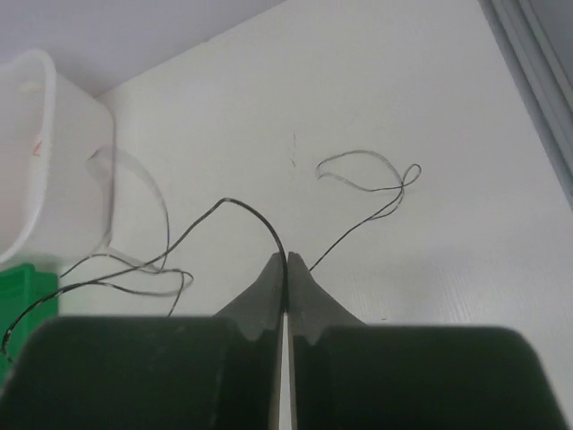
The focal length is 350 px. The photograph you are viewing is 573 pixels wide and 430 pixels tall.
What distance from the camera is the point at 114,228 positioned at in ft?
1.990

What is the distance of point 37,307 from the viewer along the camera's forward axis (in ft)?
1.878

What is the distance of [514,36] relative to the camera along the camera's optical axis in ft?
1.440

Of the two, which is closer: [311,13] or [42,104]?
[311,13]

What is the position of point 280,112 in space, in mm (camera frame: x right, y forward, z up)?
(-11, 534, 164)

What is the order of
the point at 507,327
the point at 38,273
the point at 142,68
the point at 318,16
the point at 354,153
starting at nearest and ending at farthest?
the point at 507,327 → the point at 354,153 → the point at 318,16 → the point at 38,273 → the point at 142,68

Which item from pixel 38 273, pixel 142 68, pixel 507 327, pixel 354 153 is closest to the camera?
pixel 507 327

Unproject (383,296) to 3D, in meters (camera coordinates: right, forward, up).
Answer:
(0.116, 0.422, -0.092)

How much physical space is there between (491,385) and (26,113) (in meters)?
0.869

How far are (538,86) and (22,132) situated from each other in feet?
2.901

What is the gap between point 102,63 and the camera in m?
0.631

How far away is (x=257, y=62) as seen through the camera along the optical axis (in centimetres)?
57.3

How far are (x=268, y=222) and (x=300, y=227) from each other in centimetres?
4.9

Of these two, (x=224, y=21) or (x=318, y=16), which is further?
(x=224, y=21)

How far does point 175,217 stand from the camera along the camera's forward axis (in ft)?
1.846

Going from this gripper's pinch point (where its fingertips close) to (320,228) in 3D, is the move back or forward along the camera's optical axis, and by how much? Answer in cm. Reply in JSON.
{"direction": "forward", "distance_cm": 32.0}

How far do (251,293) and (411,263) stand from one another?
359 millimetres

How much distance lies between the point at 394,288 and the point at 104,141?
0.543m

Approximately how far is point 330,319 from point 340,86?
48.5cm

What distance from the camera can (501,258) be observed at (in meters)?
0.386

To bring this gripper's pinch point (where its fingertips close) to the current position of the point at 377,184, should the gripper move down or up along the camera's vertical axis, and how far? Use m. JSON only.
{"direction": "up", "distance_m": 0.063}

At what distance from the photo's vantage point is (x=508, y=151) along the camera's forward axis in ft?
1.338

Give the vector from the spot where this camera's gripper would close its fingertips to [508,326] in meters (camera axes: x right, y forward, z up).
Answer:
(0.238, 0.221, -0.097)

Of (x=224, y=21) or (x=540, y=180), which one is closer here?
(x=540, y=180)

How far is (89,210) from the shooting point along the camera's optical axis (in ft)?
1.821

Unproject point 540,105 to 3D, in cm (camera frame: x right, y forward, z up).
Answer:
(30.0, 41.1, 13.6)

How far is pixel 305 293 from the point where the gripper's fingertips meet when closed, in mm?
50
